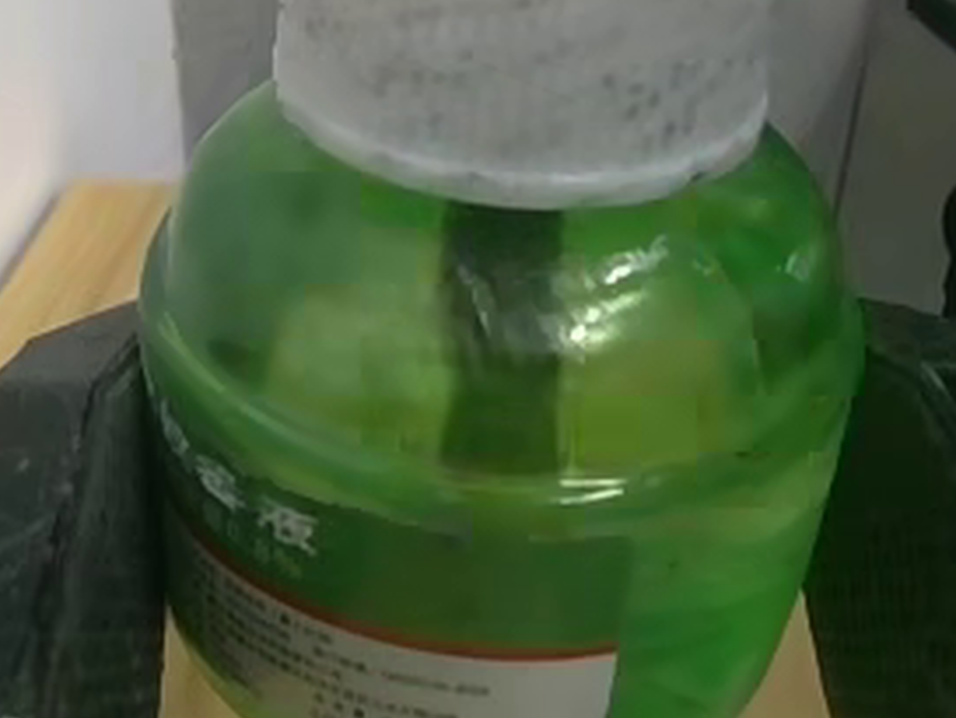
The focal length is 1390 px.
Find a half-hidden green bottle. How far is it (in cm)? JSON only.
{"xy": [506, 446], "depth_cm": 6.6}
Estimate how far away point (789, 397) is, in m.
0.070
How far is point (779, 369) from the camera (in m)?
0.070
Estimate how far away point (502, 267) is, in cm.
6.5
